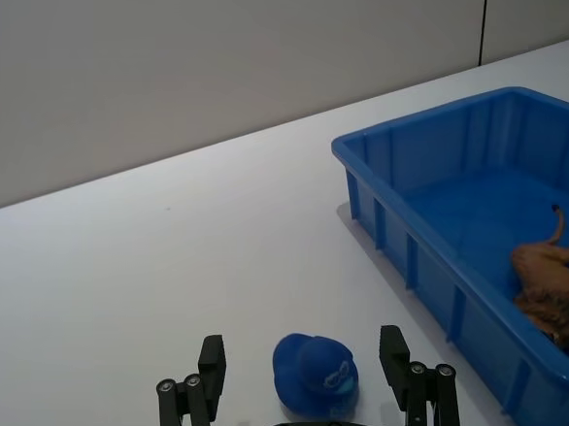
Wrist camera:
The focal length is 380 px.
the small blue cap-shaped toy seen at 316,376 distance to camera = 18cm
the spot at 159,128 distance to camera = 48cm
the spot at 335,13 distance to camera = 48cm
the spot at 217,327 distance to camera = 26cm
